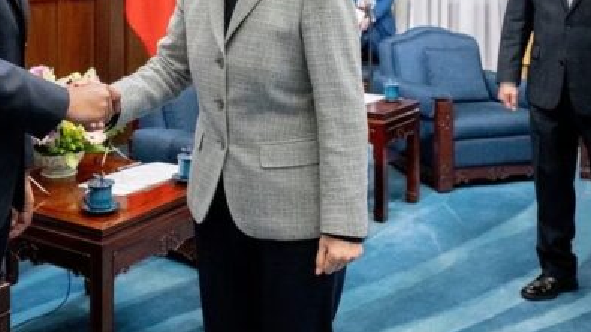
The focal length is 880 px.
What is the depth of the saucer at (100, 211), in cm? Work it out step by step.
Edge pixels: (80, 210), (119, 207)
Real span ≈ 11.8 cm
Span in pixels = √((119 - 80)² + (210 - 207)²) = 39 px
Depth = focal length × real span / span in pixels = 880 × 11.8 / 39 = 266.3 cm
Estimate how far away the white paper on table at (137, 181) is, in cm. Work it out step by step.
Edge pixels: (113, 185), (178, 166)
Real span ≈ 23.9 cm
Span in pixels = √((178 - 113)² + (185 - 166)²) = 68 px
Depth = focal length × real span / span in pixels = 880 × 23.9 / 68 = 309.3 cm
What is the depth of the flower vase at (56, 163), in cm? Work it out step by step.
Edge pixels: (34, 155), (84, 155)
Real span ≈ 17.8 cm
Span in pixels = 84 - 34 = 50 px
Depth = focal length × real span / span in pixels = 880 × 17.8 / 50 = 313.3 cm
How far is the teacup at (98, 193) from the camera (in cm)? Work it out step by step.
Edge pixels: (100, 176), (100, 214)
Real span ≈ 11.6 cm
Span in pixels = 214 - 176 = 38 px
Depth = focal length × real span / span in pixels = 880 × 11.6 / 38 = 268.6 cm
